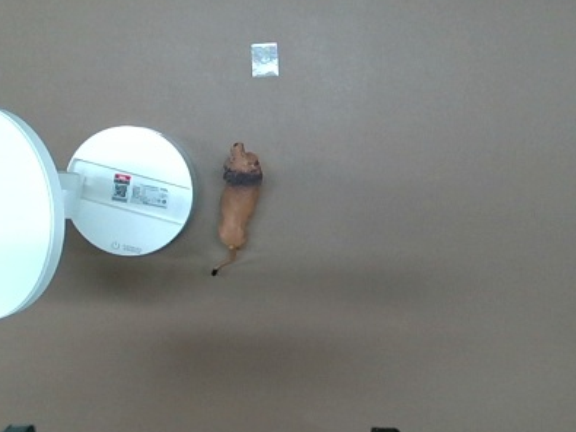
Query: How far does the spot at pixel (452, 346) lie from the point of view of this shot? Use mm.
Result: ~561 millimeters
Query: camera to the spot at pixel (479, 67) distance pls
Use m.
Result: ~0.532 meters
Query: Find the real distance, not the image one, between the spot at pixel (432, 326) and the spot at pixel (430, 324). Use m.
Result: ~0.002 meters
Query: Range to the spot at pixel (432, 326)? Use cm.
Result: ~55.8 centimeters
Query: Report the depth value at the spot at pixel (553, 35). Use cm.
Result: ~53.2 centimeters
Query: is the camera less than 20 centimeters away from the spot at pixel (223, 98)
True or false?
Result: False
